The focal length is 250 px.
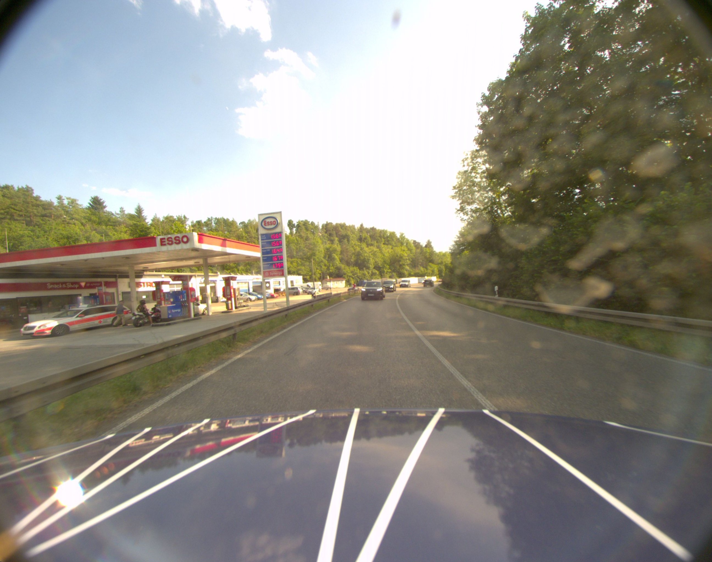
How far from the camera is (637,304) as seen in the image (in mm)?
7665

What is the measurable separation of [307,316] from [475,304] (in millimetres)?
10349

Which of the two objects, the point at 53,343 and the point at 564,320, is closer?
the point at 564,320

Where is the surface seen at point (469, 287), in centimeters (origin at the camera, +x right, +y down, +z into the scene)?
(1024, 31, 2276)

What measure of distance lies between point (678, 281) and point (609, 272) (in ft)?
10.3

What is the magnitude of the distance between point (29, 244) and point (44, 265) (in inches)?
2935

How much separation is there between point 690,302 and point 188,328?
65.9 feet

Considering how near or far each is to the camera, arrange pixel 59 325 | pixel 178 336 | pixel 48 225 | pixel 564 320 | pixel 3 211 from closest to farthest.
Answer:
pixel 564 320
pixel 178 336
pixel 59 325
pixel 48 225
pixel 3 211

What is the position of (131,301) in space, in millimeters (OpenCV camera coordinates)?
(-18750, 1450, 20725)

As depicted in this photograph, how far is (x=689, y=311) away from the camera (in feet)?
21.1

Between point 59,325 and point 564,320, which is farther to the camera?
point 59,325

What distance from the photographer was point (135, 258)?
17.7 m

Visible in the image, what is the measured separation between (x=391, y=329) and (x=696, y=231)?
8.83m

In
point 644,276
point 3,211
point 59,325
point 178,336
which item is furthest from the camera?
point 3,211

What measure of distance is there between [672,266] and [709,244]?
102 centimetres

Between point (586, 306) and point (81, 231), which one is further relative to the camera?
point (81, 231)

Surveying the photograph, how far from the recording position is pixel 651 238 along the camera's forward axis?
6.74 metres

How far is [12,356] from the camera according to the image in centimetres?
1001

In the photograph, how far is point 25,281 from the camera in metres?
18.2

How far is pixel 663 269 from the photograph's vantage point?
6.48 meters

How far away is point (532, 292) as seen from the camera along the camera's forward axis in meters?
10.6

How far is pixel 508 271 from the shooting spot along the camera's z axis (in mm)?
16154

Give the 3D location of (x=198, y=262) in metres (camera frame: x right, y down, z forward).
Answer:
(-14.50, -1.98, 22.83)
